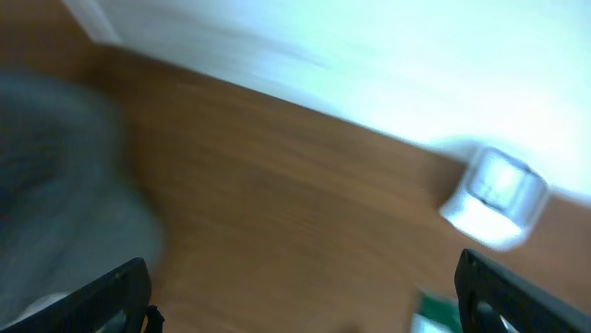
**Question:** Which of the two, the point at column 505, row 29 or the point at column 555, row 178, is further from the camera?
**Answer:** the point at column 555, row 178

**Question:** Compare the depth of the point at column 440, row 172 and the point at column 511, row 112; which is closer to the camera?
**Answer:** the point at column 511, row 112

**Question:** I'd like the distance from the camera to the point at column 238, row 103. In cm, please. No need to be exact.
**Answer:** ~59 centimeters

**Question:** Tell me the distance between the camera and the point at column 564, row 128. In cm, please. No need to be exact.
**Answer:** ~44 centimeters

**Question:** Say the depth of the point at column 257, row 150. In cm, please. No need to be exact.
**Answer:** ~54 centimeters

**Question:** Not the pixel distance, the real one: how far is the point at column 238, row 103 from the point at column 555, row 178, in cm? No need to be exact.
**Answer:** ~60 centimeters

